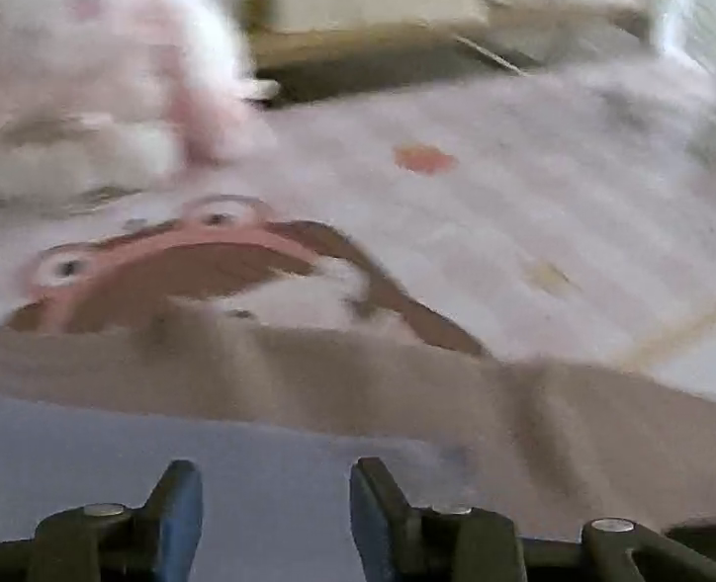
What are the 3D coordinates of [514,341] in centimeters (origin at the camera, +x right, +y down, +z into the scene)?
(7.2, 2.3, 33.3)

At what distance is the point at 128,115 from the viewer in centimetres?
39.2

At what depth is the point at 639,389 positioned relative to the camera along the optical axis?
30.2 cm

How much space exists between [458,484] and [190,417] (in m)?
0.104

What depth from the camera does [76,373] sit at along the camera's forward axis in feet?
0.958

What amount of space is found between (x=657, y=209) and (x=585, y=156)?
0.071m

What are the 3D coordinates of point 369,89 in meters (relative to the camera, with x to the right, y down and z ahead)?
(0.011, -0.155, 0.557)

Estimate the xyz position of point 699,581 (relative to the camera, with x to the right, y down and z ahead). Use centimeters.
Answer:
(4.4, 3.6, 8.1)

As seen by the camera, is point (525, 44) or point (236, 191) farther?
point (525, 44)

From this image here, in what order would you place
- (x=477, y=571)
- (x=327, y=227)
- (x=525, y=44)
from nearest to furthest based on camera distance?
(x=477, y=571) → (x=327, y=227) → (x=525, y=44)

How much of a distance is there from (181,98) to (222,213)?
0.072 metres

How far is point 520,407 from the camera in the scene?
0.929 ft

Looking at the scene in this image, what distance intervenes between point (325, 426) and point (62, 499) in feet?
0.329

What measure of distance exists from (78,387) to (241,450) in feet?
0.262

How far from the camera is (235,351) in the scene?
0.305 m

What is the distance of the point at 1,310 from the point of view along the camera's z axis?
331 mm

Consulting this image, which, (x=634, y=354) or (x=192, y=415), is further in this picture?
(x=634, y=354)

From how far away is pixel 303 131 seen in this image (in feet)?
1.624

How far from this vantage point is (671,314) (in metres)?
0.354

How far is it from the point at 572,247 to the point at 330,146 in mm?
173

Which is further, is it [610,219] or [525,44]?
[525,44]

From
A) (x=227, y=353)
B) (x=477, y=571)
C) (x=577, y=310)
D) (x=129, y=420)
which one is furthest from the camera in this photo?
(x=577, y=310)

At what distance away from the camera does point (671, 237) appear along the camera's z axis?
0.411m
